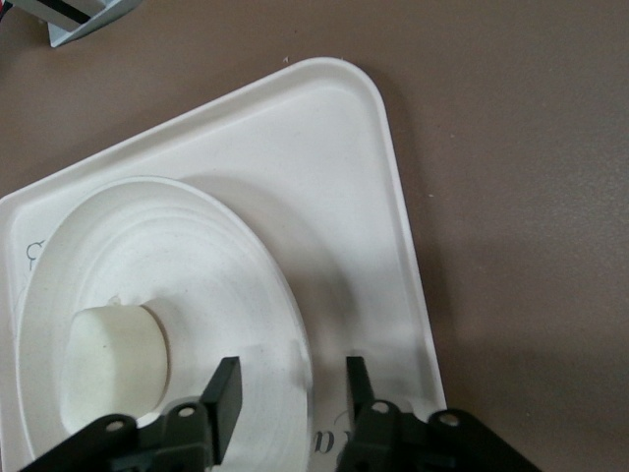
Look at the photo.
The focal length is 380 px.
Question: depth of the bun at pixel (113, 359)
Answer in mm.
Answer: 185

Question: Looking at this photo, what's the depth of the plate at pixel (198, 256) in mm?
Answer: 204

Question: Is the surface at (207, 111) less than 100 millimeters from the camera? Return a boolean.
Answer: false

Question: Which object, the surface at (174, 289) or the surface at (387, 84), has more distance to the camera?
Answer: surface at (174, 289)

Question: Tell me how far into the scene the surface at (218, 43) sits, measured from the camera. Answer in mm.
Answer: 207

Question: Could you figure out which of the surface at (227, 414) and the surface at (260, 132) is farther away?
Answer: surface at (260, 132)

